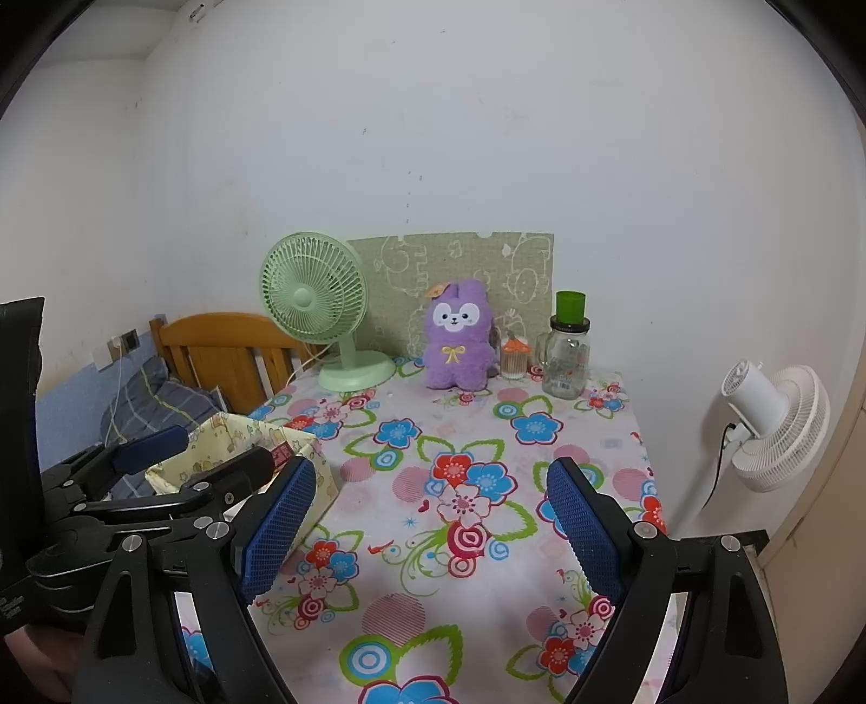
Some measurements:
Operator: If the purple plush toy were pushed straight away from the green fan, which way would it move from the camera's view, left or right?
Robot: right
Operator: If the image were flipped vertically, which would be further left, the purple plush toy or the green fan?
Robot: the green fan
